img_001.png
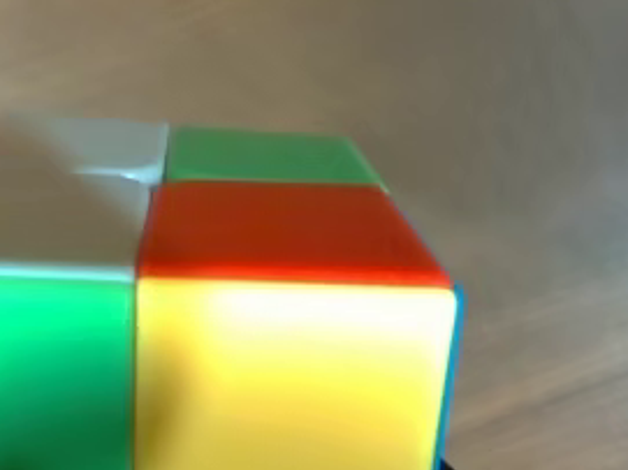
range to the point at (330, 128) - 7.8 inches
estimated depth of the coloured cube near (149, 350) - 2.4 inches
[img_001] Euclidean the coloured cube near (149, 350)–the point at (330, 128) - 5.7 inches
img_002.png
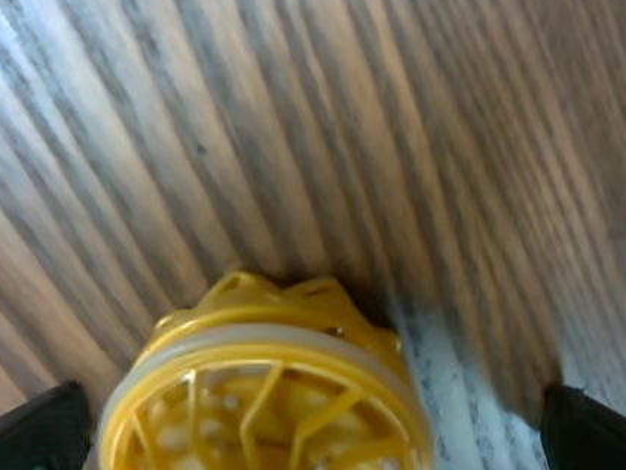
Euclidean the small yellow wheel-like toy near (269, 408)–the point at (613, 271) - 2.7 inches
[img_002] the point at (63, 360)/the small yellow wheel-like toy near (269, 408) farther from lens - the point at (63, 360)
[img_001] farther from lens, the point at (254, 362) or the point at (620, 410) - the point at (620, 410)
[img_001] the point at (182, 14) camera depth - 7.4 inches
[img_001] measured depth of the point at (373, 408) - 2.5 inches
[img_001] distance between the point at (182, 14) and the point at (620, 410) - 6.1 inches
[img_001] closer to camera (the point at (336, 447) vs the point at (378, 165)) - the point at (336, 447)
